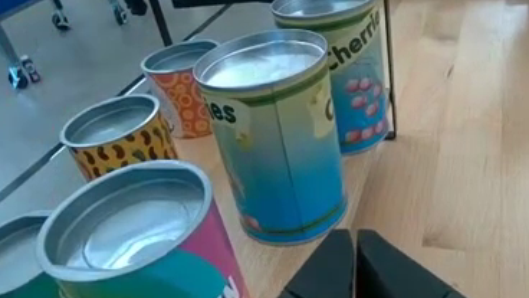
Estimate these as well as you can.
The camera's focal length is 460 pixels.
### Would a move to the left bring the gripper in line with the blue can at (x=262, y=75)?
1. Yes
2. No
1

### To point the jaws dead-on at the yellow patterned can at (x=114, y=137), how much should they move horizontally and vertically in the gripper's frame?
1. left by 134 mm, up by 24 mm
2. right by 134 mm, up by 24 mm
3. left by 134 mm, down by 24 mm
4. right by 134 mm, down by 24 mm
3

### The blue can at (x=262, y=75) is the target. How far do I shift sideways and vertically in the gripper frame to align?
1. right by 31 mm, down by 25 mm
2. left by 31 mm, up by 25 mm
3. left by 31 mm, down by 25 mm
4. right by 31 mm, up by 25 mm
2

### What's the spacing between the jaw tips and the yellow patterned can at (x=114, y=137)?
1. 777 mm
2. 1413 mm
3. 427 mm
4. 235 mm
4

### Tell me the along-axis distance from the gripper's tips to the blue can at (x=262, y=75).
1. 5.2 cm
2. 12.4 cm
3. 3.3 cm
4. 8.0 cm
2

